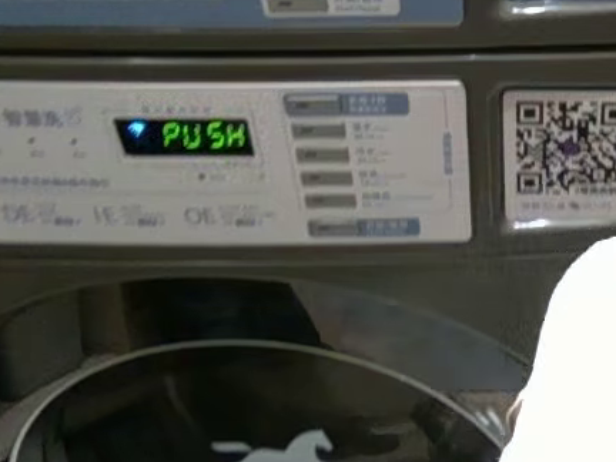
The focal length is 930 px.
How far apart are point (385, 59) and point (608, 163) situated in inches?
5.24

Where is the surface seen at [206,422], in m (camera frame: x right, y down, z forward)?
(-0.072, 0.142, 0.721)

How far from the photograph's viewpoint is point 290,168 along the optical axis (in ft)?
1.742

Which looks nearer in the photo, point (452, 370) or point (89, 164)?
point (89, 164)

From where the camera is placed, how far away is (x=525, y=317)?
0.582 meters

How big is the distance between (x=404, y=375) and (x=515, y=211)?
0.539ft

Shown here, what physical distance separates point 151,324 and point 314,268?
0.434ft

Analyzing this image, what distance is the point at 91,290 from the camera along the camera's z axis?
633 millimetres

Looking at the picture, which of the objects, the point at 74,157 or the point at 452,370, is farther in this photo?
the point at 452,370

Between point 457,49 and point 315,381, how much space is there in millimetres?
285

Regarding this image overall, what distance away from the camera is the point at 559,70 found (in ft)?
1.552

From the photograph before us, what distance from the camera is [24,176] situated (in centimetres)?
56.9

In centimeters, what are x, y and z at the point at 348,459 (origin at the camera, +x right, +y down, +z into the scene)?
(3.0, 17.4, 72.0)

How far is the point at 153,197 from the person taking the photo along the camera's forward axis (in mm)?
561

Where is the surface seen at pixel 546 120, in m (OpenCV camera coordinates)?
(0.125, -0.059, 0.494)

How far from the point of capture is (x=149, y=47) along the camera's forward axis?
1.647 ft

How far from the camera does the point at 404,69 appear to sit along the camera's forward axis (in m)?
0.484

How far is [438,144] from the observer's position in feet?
1.663

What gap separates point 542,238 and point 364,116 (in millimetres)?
127

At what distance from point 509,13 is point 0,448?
51.7 centimetres
